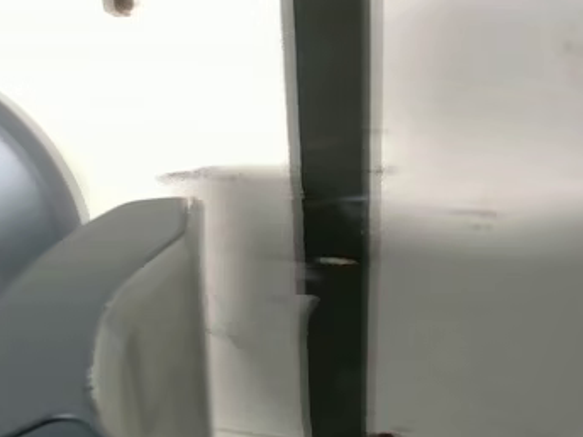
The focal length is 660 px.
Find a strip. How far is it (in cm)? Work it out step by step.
Location: (331, 185)
Edge pixels: (292, 187), (370, 187)
Apparent size = 370 - 292 = 78 px
True size ≈ 2.0 cm
Distance = focal length · true size / apparent size = 660 · 2.0 / 78 = 16.9 cm
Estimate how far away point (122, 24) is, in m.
0.166
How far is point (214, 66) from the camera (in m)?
0.164
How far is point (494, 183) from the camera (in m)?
0.158
